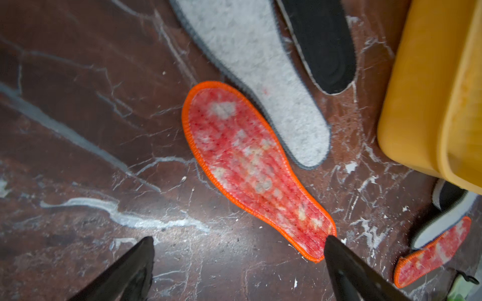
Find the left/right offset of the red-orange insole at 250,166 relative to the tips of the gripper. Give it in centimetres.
right by 1.1 cm
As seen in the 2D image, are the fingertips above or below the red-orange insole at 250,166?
below
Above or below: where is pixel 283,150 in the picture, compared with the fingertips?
above
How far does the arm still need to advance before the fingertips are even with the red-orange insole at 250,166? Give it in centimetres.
7.6 cm
